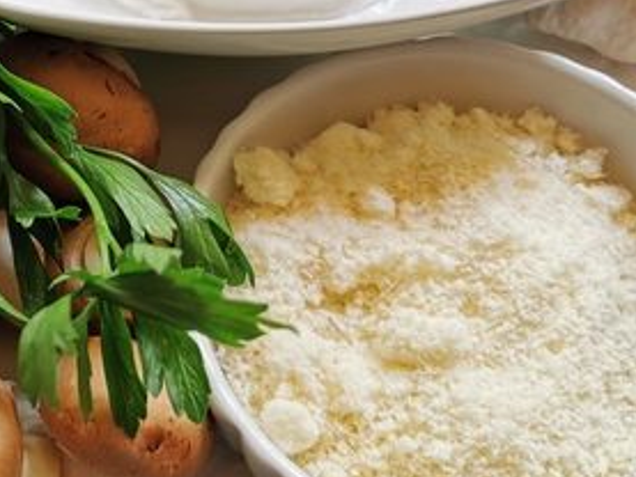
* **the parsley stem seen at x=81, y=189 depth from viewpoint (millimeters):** 437
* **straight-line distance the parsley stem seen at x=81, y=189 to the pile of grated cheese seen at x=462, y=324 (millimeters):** 89
